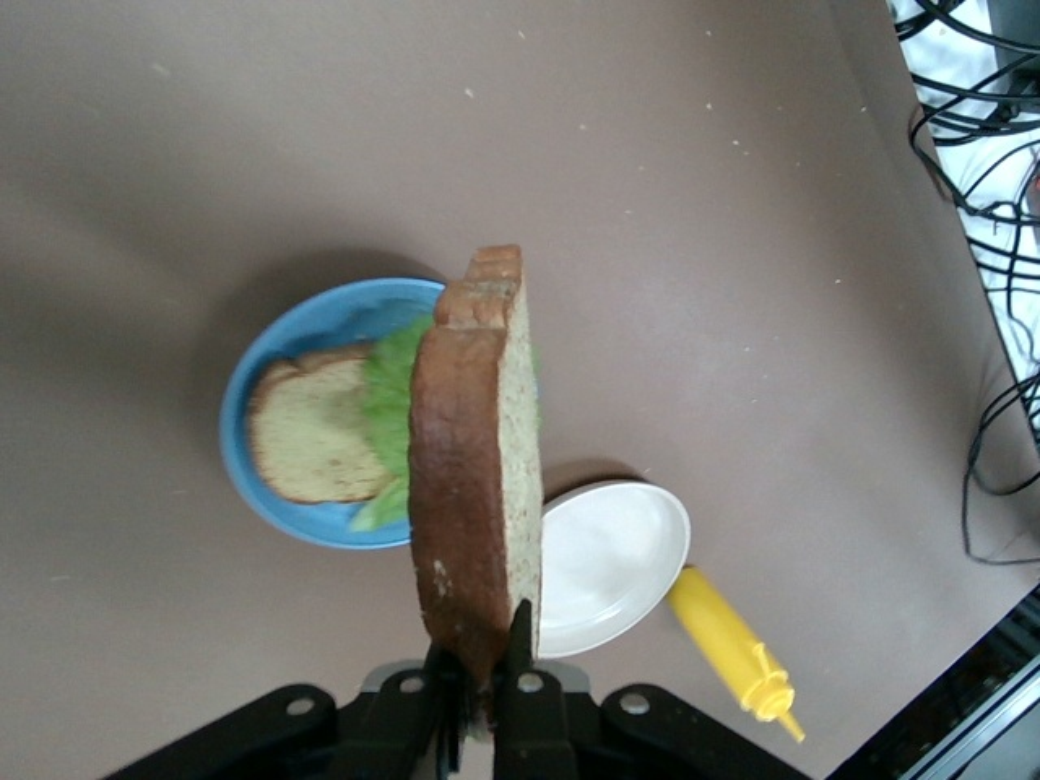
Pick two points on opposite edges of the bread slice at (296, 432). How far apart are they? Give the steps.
Real size: about 7.1 cm
Opposite edges: (249, 441), (363, 421)
Size in the image = sqrt((363 - 249)^2 + (441 - 421)^2) = 116 px
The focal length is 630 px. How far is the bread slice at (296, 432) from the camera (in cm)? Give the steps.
Depth = focal length * real size / size in the image = 630 * 7.1 / 116 = 38.6 cm
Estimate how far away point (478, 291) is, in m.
0.141
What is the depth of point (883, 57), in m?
0.452
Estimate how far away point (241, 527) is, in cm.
44.2
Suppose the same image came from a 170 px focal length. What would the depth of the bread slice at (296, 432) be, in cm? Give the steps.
Depth = focal length * real size / size in the image = 170 * 7.1 / 116 = 10.4 cm
